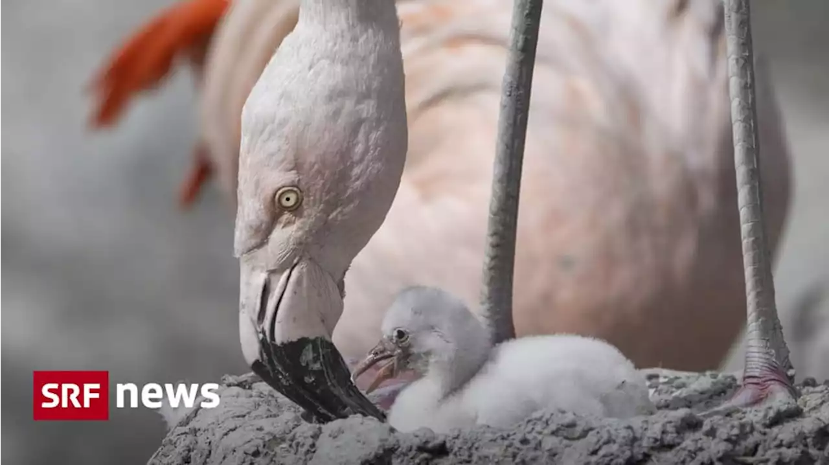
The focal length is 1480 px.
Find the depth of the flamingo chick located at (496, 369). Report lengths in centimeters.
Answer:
76.9 centimetres.
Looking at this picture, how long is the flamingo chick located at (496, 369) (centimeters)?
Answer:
14.5 centimetres.
